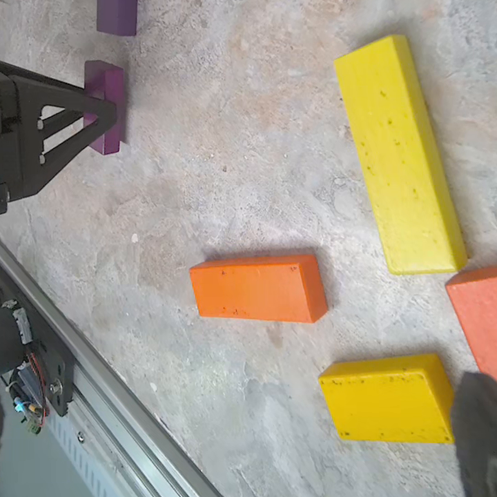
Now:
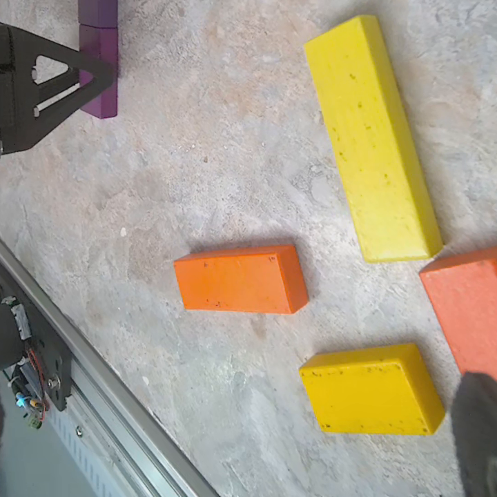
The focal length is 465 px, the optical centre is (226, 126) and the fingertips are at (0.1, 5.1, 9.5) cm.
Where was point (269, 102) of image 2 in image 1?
[293, 115]
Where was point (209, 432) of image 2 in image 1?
[219, 439]
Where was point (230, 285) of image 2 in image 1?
[248, 294]
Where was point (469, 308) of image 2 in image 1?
[495, 321]
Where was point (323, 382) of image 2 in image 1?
[343, 390]
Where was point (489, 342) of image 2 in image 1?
out of view
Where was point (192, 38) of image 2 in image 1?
[214, 49]
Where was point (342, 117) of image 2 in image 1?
[371, 132]
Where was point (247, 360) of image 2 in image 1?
[262, 368]
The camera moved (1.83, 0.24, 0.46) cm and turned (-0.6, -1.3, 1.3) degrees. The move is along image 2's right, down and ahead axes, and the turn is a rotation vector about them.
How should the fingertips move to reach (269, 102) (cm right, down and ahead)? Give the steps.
Match in image 1: (293, 115)
Lens distortion: small
With the camera's turn undone = (293, 115) rotated by (0.6, 1.3, -1.3) degrees = (304, 108)
Parallax in x = 304 - 269 = 35 px
Pixels from centre = 304 - 226 = 78 px
Depth = (focal length * move right - pixels from centre * move ahead) / parallax = (465 * 1.83 - 78 * 0.46) / 35 = (850.95 - 35.88) / 35 = 815.07 / 35 = 23.3 cm
Right of the camera = (x - centre x) * depth / focal length = (269 - 226) * 23.3 / 465 = 2.2 cm
Down from the camera = (y - centre y) * depth / focal length = (102 - 126) * 23.3 / 465 = -1.2 cm
From the fingertips = (right, down, depth) - fingertips = (2.2, -1.2, 23.3) - (0.1, 5.1, 9.5) = (2.1, -6.3, 13.8) cm
Between the fingers? no
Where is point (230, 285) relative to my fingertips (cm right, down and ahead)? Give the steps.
Match in image 1: (248, 294)
Lens distortion: small
With the camera's turn undone = (248, 294) rotated by (0.6, 1.3, -1.3) degrees = (262, 288)
Parallax in x = 262 - 230 = 32 px
Pixels from centre = 262 - 226 = 36 px
Depth = (focal length * move right - pixels from centre * move ahead) / parallax = (465 * 1.83 - 36 * 0.46) / 32 = (850.95 - 16.56) / 32 = 834.39 / 32 = 26.1 cm
Right of the camera: about 0.2 cm
Down from the camera: about 8.3 cm
From the fingertips = (right, down, depth) - fingertips = (0.2, 8.3, 26.1) - (0.1, 5.1, 9.5) = (0.1, 3.2, 16.6) cm
Between the fingers? no
